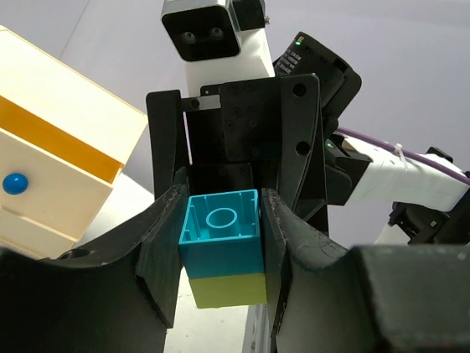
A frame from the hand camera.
### if the fingers only open to 80 mm, is the blue-topped brick at (x=220, y=236) too wide for them?
A) No
B) Yes
A

### Is the pale yellow-green lego at (x=220, y=292) down or up from the blue-topped brick at (x=220, y=236) as it appears in the image?
A) down
B) up
A

